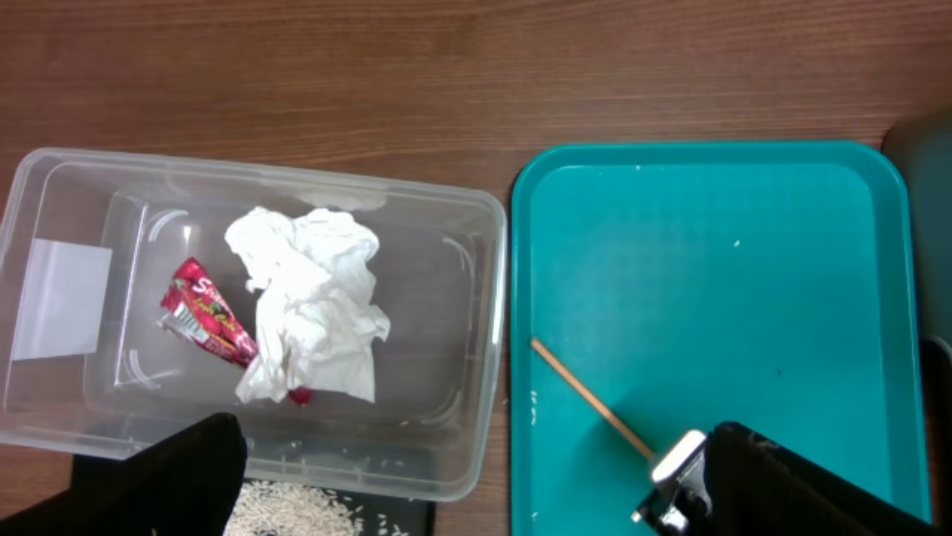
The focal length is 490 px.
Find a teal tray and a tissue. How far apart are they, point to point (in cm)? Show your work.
Teal tray: at (711, 255), depth ≈ 38.4 cm
Tissue: at (305, 253), depth ≈ 35.1 cm
Gap in the image plane ≈ 31.2 cm
Depth gap = 38.4 - 35.1 = 3.3 cm
Total distance = √(gap in the image plane² + depth gap²) = √(31.2² + 3.3²) = 31.4 cm
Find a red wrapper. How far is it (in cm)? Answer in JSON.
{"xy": [200, 320], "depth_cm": 35.3}
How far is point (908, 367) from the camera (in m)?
0.359
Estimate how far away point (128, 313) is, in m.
0.387
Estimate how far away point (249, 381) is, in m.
0.331
